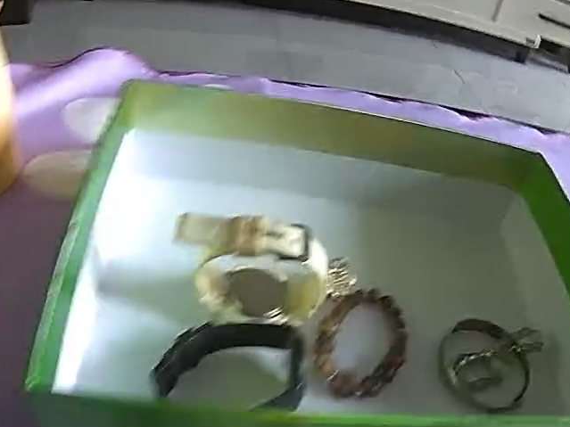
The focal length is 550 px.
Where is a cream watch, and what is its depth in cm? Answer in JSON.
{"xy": [236, 272], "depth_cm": 29.0}
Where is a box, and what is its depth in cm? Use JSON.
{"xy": [454, 224], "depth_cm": 38.4}
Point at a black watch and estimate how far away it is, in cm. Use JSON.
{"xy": [186, 352], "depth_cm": 25.6}
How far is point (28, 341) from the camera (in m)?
0.256
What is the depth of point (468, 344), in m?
0.310
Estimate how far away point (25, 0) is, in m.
1.322
